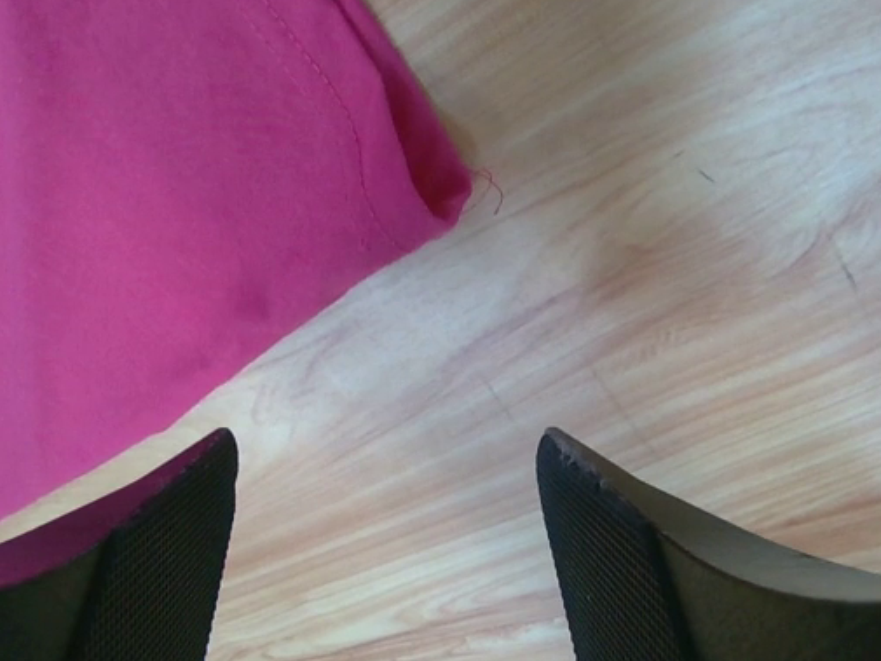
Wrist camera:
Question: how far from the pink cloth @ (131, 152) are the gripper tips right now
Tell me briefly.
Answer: Around 114 millimetres, I'd say.

